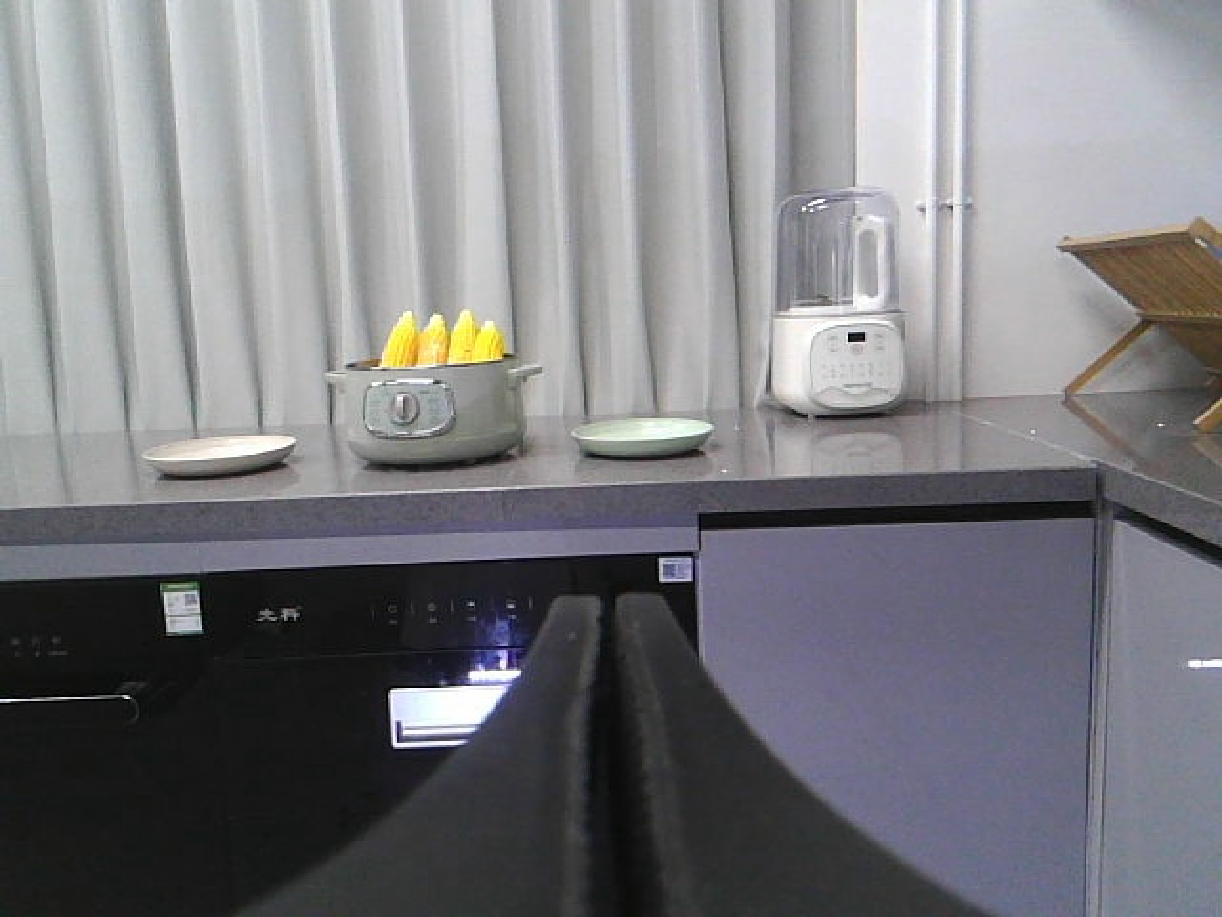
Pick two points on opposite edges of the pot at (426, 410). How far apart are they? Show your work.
Physical size ~ 23.2 cm
Opposite edges: (344, 414), (521, 407)
Size in pixels = sqrt((521 - 344)**2 + (414 - 407)**2) = 177 px
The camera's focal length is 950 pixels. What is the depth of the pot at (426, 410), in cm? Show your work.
Depth = focal length * physical size / size in pixels = 950 * 23.2 / 177 = 124.5 cm
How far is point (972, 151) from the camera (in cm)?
166.1
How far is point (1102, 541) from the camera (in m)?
1.035
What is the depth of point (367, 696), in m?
1.092
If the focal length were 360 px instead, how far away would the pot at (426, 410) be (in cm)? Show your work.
Depth = focal length * physical size / size in pixels = 360 * 23.2 / 177 = 47.2 cm
